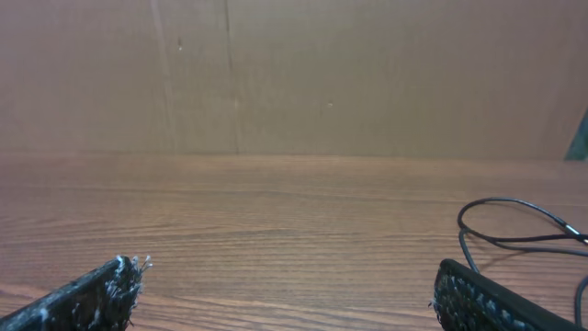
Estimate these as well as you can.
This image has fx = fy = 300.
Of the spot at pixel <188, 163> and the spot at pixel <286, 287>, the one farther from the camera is the spot at pixel <188, 163>.
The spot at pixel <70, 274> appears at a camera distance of 34.2 cm.
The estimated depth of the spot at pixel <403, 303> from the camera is 29.6 cm.
